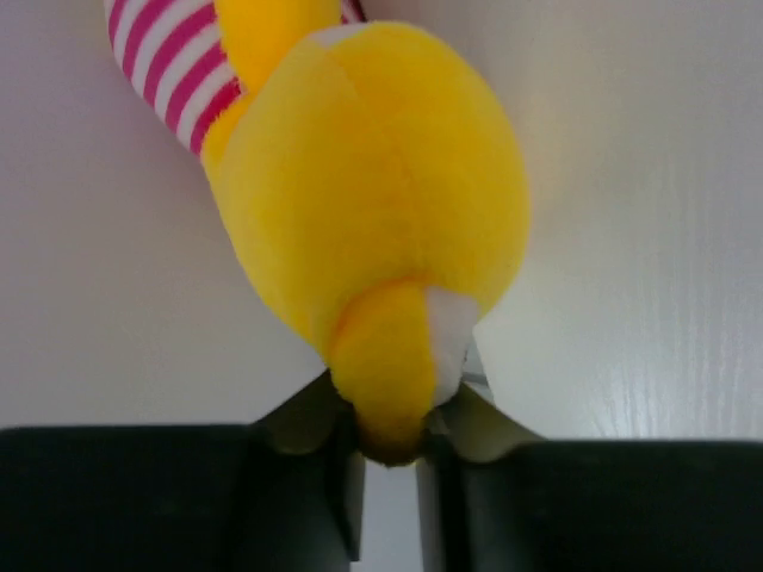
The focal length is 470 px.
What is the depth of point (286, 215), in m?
0.10
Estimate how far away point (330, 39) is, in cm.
10.0
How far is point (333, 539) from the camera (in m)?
0.07
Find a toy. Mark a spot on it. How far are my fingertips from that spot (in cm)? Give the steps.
Where the fingertips would meet: at (390, 346), depth ≈ 14.9 cm
Toy: at (359, 151), depth ≈ 9.6 cm
Ahead = object depth - fingertip depth = 9.6 - 14.9 = -5.3 cm
Right of the fingertips ≈ -0.7 cm
Down from the fingertips ≈ -4.7 cm
Distance = √(ahead² + right² + down²) = √((-5.3)² + (-0.7)² + (-4.7)²) = 7.1 cm
